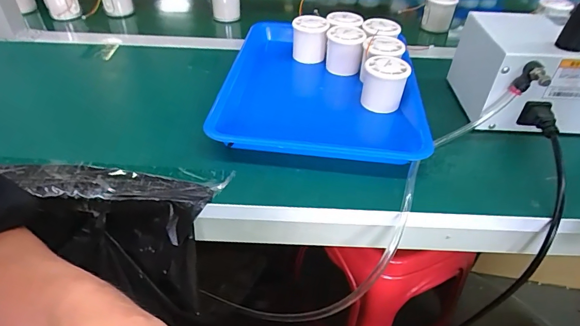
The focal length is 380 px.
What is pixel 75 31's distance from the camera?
2.378ft

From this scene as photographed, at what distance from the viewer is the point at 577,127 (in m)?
0.485

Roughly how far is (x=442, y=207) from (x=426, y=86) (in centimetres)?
29.1

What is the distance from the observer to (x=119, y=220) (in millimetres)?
385

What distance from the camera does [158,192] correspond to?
384 millimetres

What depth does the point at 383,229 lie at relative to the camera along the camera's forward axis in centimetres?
39.4

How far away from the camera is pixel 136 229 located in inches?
15.24

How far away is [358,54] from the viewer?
563mm

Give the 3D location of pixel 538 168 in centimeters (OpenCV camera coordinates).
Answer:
(28.3, 0.7, 43.6)

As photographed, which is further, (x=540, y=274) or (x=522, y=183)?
(x=540, y=274)

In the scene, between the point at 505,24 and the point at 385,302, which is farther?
the point at 385,302

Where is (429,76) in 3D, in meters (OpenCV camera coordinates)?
(0.223, -0.138, 0.612)

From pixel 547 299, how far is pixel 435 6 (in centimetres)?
94.9

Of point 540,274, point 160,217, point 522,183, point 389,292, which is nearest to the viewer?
point 160,217

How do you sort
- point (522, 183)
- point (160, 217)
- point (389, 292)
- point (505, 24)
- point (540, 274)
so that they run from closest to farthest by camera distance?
point (160, 217) < point (522, 183) < point (505, 24) < point (389, 292) < point (540, 274)

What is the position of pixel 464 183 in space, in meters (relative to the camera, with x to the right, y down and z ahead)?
(0.192, 0.023, 0.422)

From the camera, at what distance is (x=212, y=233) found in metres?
0.409

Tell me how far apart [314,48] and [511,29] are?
0.284 metres

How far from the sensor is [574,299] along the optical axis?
1.123m

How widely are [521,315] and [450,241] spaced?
89.4 centimetres

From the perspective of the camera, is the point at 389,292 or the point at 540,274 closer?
the point at 389,292

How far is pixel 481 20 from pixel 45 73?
0.700 meters

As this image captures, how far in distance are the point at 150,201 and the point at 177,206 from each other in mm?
29
